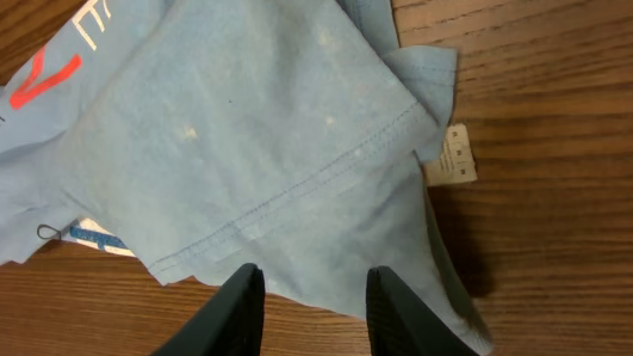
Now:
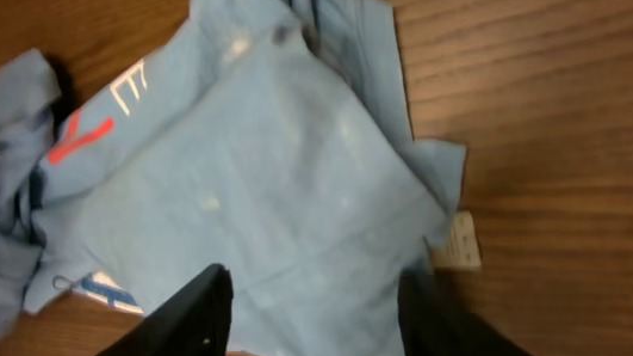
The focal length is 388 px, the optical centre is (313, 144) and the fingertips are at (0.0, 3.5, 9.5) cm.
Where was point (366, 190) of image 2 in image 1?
[350, 104]
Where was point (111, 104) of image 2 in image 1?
[76, 40]
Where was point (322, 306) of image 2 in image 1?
[312, 232]
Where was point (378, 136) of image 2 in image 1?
[359, 41]
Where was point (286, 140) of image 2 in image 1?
[260, 54]
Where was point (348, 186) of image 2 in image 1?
[331, 101]
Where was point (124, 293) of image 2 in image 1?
[113, 237]
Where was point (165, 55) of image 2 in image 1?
out of view
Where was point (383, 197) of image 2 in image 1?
[369, 111]
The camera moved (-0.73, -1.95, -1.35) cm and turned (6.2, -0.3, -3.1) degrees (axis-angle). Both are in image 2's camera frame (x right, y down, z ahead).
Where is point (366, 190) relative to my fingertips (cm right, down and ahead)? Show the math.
Match in image 1: (350, 104)
Lens distortion: small
Corrected for the turn = (350, 104) rotated by (-6.2, 0.3, 3.1) degrees = (353, 148)
Shift in y = 148 - 190 = -42 px
Pixels from centre = 148 - 144 = 4 px
Depth = (focal length * move down - pixels from centre * move ahead) / shift = (388 * (-1.95) - 4 * (-1.35)) / (-42) = (-756.6 - (-5.4)) / (-42) = -751.2 / (-42) = 17.9 cm
Right of the camera = (x - centre x) * depth / focal length = (366 - 313) * 17.9 / 388 = 2.4 cm
Down from the camera = (y - centre y) * depth / focal length = (190 - 144) * 17.9 / 388 = 2.1 cm
From the fingertips = (right, down, depth) - fingertips = (2.4, 2.1, 17.9) - (0.0, 3.5, 9.5) = (2.4, -1.4, 8.4) cm
Between the fingers? no
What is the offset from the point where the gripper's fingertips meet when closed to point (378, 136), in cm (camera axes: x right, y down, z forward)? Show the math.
Match in image 1: (359, 41)
Lens distortion: small
Corrected for the turn = (359, 41) rotated by (-6.2, 0.3, 3.1) degrees = (364, 87)
Shift in y = 87 - 136 = -49 px
Pixels from centre = 87 - 144 = -57 px
Depth = (focal length * move down - pixels from centre * move ahead) / shift = (388 * (-1.95) - (-57) * (-1.35)) / (-49) = (-756.6 - 76.95) / (-49) = -833.55 / (-49) = 17.0 cm
Right of the camera = (x - centre x) * depth / focal length = (378 - 313) * 17.0 / 388 = 2.8 cm
Down from the camera = (y - centre y) * depth / focal length = (136 - 144) * 17.0 / 388 = -0.4 cm
From the fingertips = (right, down, depth) - fingertips = (2.8, -0.4, 17.0) - (0.0, 3.5, 9.5) = (2.8, -3.9, 7.5) cm
Between the fingers? no
